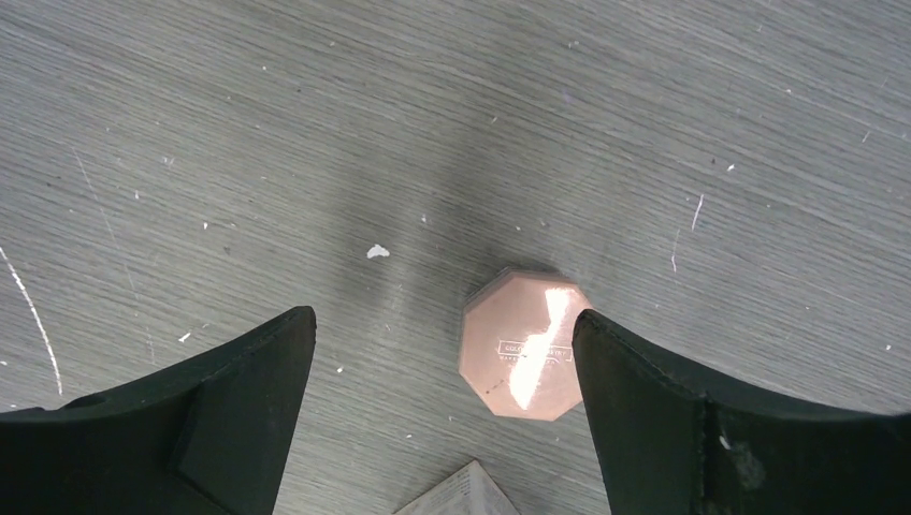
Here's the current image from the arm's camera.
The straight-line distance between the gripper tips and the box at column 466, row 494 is 5 inches.
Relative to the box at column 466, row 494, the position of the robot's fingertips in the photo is higher.
